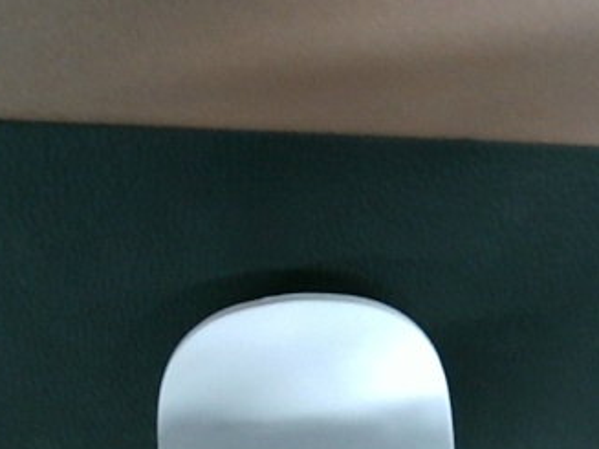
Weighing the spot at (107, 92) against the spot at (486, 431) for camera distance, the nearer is the spot at (107, 92).
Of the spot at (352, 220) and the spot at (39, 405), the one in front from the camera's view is the spot at (352, 220).
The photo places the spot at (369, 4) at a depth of 12.2 centimeters.
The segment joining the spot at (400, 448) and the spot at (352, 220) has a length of 4.6 centimeters.
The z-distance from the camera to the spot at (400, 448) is 13.8 centimeters.
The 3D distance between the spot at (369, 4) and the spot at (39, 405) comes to 11.4 centimeters.
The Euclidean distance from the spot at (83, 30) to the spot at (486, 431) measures 12.7 centimeters.
